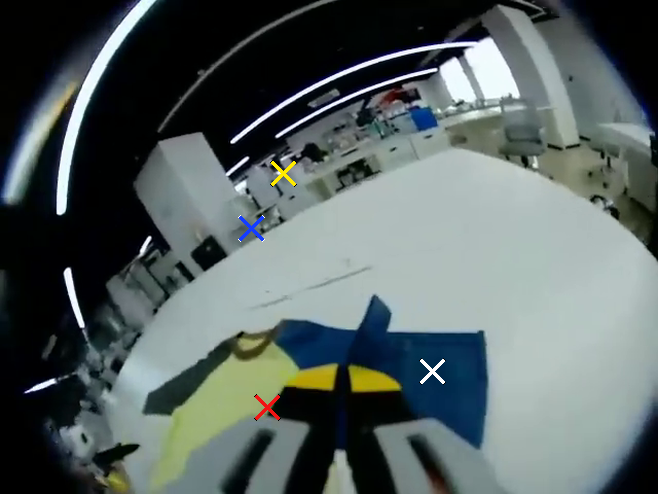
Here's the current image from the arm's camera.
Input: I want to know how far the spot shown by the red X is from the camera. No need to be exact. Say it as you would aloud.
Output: two hundred twelve millimetres
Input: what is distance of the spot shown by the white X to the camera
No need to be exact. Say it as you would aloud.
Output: one hundred sixty-seven millimetres
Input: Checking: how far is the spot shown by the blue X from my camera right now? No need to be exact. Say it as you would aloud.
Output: three thousand six millimetres
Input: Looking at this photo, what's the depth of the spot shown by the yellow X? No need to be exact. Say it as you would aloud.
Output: two thousand one hundred twenty-six millimetres
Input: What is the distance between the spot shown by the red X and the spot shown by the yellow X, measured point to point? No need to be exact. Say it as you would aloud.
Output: two thousand two hundred eighty-nine millimetres
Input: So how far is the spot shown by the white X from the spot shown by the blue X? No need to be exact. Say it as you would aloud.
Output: three thousand two hundred twenty millimetres
